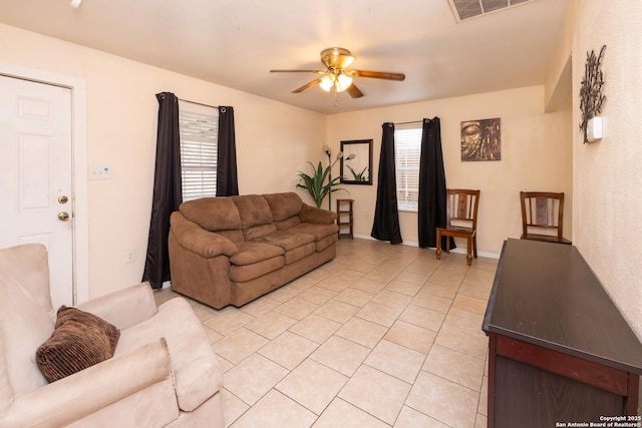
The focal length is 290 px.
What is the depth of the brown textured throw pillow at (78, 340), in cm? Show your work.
Edge pixels: (86, 311), (48, 383)
True size ~ 31.3 cm
Apparent size = sqrt((86 - 48)**2 + (383 - 311)**2) = 81 px
Depth = focal length * true size / apparent size = 290 * 31.3 / 81 = 112.1 cm
